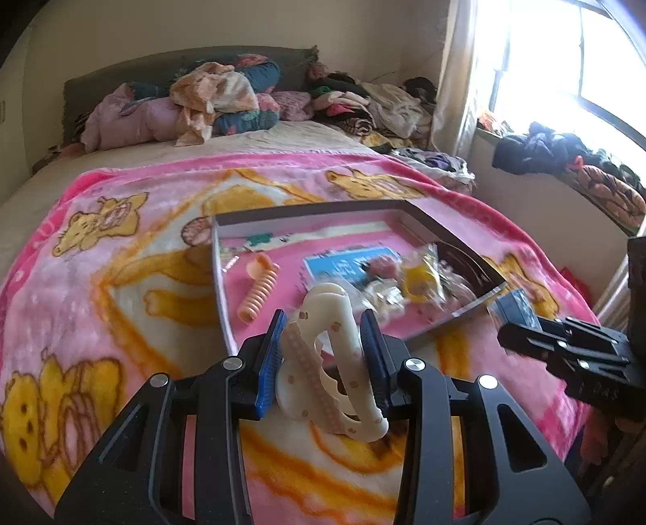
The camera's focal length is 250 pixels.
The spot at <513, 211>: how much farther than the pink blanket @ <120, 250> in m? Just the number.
1.017

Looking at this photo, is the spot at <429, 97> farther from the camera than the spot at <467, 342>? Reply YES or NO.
YES

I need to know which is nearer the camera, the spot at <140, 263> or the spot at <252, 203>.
spot at <140, 263>

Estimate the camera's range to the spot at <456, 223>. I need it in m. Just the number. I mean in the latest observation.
0.441

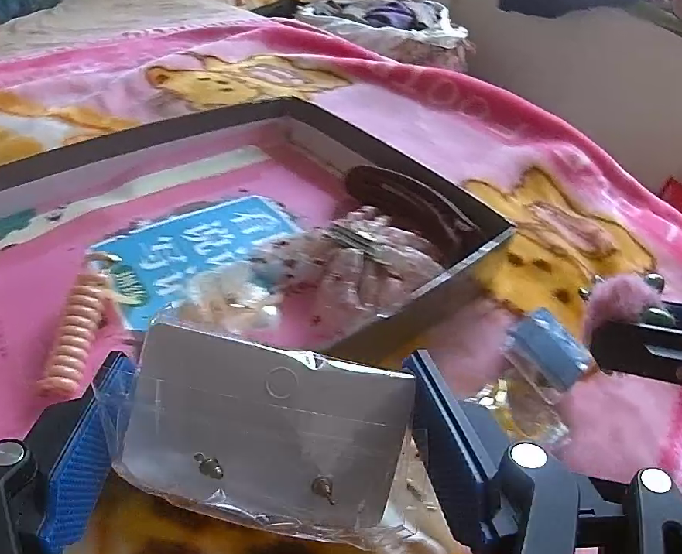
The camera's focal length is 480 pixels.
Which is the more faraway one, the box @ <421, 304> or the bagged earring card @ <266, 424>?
box

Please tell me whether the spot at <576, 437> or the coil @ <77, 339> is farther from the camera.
spot at <576, 437>

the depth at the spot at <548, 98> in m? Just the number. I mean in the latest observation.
1.507

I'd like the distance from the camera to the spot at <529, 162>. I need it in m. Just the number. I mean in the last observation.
0.416

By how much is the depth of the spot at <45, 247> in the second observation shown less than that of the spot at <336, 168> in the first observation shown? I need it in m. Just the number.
0.324

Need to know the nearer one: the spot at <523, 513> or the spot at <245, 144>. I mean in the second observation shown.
spot at <523, 513>

